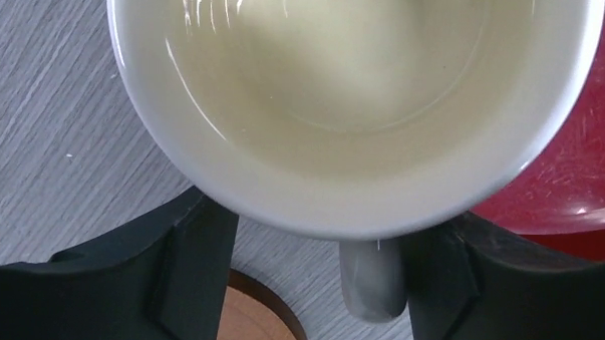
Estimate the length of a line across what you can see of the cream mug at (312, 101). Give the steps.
Physical span: about 8.7 cm
Opposite edges: (132, 101), (574, 101)
Apparent span = 574 - 132 = 442 px
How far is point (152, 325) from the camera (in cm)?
7.4
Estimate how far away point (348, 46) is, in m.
0.122
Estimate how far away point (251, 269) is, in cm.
20.1
